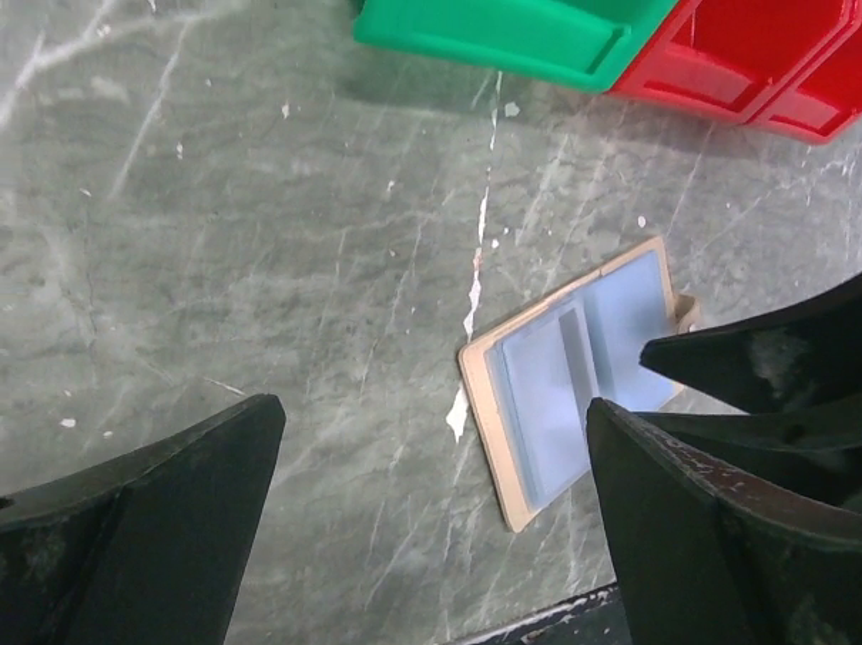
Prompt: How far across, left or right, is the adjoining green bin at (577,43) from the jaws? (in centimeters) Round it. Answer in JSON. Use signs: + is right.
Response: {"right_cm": 4}

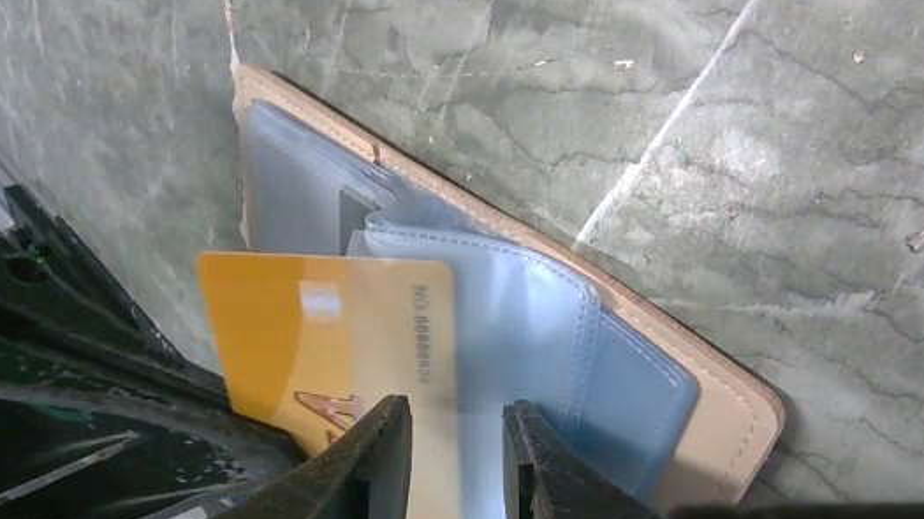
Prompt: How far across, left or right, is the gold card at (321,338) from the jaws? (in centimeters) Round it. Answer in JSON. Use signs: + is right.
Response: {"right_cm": -3}

